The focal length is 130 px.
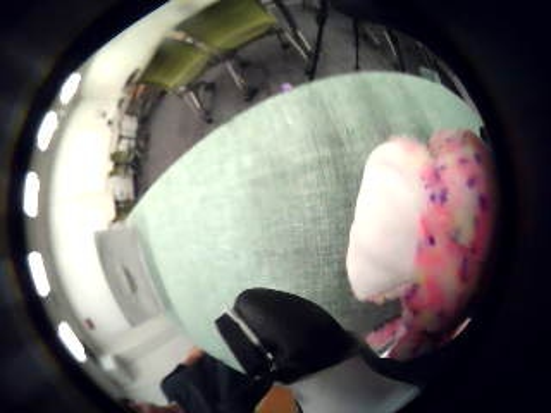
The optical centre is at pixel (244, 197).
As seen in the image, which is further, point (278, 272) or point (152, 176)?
point (152, 176)

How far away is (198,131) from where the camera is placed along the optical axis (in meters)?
1.392

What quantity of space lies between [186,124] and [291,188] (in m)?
1.919

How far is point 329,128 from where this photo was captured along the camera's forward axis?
69mm

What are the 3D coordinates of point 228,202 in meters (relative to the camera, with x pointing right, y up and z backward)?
(-0.015, -0.004, -0.121)

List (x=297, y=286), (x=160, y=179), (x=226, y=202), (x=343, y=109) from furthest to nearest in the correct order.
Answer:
(x=160, y=179), (x=226, y=202), (x=297, y=286), (x=343, y=109)

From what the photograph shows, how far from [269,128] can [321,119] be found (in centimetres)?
3.8

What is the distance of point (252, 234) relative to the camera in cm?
10.8

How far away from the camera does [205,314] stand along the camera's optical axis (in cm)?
16.9

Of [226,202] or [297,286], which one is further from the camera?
[226,202]

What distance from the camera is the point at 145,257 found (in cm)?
35.0

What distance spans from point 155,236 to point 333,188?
0.320 m

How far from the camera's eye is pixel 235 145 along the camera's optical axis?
0.113m

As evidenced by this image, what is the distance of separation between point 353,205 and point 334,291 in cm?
6.3

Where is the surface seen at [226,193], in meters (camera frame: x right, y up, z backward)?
(-0.017, 0.004, -0.122)

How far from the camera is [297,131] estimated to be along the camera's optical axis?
8.2 cm

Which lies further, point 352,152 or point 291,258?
point 291,258

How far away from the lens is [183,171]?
0.537ft

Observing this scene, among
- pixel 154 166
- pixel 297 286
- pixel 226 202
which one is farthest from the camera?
pixel 154 166

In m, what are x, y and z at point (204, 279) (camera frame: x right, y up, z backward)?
(-0.055, -0.110, -0.156)

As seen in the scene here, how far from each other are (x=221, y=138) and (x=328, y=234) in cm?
12.1

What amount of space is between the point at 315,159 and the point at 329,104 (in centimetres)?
4.0

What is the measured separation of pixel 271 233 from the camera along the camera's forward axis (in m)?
0.099
